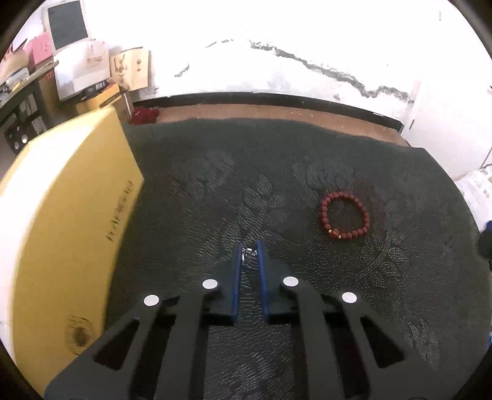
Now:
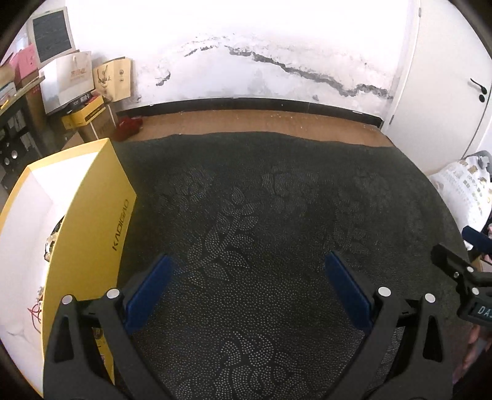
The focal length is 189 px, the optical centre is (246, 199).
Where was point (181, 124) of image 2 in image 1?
[198, 116]
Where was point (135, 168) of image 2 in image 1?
[145, 150]
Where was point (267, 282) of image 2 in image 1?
hidden
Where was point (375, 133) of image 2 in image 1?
[395, 137]
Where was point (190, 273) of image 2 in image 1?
[200, 275]
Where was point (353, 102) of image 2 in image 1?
[374, 103]
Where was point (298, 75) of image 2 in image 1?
[319, 73]
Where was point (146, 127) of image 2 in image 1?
[163, 118]
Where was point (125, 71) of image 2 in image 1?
[143, 60]
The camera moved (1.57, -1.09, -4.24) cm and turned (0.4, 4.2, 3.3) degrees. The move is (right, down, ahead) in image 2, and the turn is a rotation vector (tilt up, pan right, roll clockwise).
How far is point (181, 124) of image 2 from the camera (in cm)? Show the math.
In image 1: (198, 116)
Lens distortion: too large to triangulate
Estimated depth ≈ 125.3 cm
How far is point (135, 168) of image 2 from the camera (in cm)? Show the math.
In image 1: (145, 150)
Lens distortion: too large to triangulate
Estimated depth ≈ 29.5 cm
